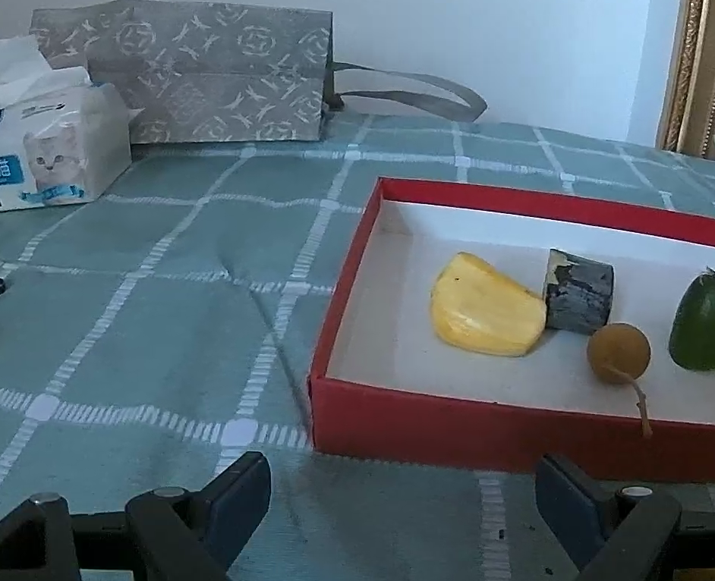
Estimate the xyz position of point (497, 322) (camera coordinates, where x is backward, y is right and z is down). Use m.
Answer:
(-0.231, 0.058, 0.013)

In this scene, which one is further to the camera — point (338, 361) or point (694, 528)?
point (338, 361)

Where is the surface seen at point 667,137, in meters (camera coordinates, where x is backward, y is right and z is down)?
(-0.642, 0.397, -0.206)

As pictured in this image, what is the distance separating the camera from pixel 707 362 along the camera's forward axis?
22.8 cm

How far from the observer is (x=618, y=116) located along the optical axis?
733 millimetres

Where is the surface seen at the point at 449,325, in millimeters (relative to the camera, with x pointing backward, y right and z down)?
(-237, 39, 14)

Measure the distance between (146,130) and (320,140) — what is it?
15.5 centimetres

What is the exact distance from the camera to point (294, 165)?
44.6 cm

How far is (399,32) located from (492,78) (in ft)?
0.466

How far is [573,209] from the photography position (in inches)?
12.77

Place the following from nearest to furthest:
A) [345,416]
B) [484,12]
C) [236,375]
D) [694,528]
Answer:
[694,528], [345,416], [236,375], [484,12]

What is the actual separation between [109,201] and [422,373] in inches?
10.99

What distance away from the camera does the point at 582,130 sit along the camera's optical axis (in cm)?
75.2

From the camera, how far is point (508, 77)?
72.8 centimetres

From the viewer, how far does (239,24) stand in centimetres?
44.4

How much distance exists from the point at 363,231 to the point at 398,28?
54.0 cm

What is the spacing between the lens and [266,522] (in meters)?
0.166

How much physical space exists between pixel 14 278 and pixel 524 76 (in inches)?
26.55

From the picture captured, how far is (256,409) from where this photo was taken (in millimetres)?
210

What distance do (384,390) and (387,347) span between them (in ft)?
0.235

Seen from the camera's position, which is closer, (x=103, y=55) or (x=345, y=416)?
(x=345, y=416)

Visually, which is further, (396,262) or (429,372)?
(396,262)

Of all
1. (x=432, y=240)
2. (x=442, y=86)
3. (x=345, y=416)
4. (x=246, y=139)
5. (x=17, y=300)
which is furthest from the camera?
(x=442, y=86)
